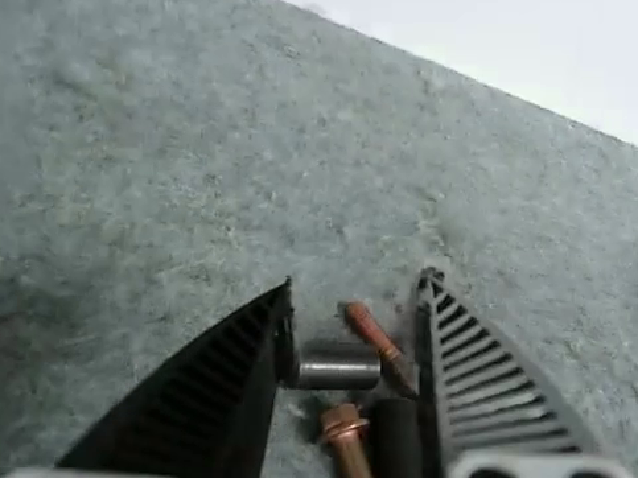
Q: quick check: the surface at x=531, y=124 or the surface at x=324, y=465 closer to cam?
A: surface at x=324, y=465
Q: Is the surface at x=584, y=16 less than 0.2m from the camera?
A: No.
Q: Depth estimate for the bolt @ x=349, y=453, please. In m, please. Round it. Leave out the unit.
A: 0.21
Q: please estimate depth for the surface at x=138, y=1
In m, please. Round it. Leave out the unit.
A: 0.35
